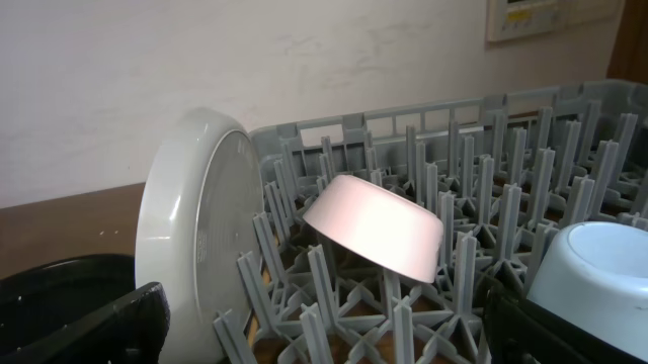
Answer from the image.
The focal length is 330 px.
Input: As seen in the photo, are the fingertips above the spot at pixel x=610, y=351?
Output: Yes
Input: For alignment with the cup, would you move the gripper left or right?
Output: Right
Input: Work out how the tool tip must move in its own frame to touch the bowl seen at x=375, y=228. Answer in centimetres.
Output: Right 3.8 cm, down 5.8 cm and forward 13.0 cm
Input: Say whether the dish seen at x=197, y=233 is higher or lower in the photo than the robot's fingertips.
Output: Higher
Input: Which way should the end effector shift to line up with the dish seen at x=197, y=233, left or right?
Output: Left
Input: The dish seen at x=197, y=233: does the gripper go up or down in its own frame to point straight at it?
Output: Down
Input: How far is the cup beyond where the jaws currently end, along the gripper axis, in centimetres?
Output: 5.8 cm
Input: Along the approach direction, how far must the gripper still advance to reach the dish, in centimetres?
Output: 9.8 cm
